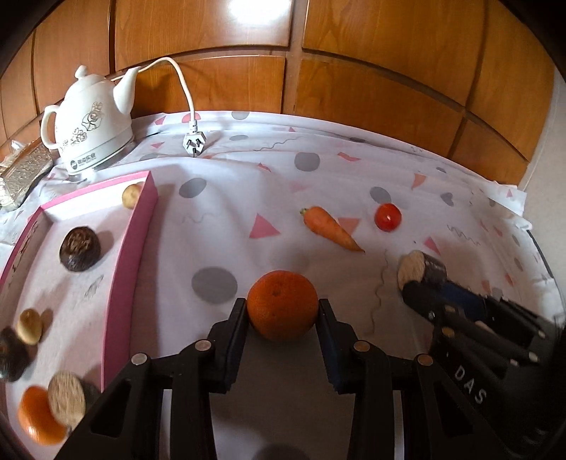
Q: Compare the depth of the red tomato and the orange located at (282, 299); which is closer to the camera? Tell me briefly.
A: The orange.
Q: Please estimate how far the orange located at (282, 299) lies from the carrot located at (317, 219). (Unit: inches) A rough figure will do. Answer in a sentence.
A: The distance is about 4 inches.
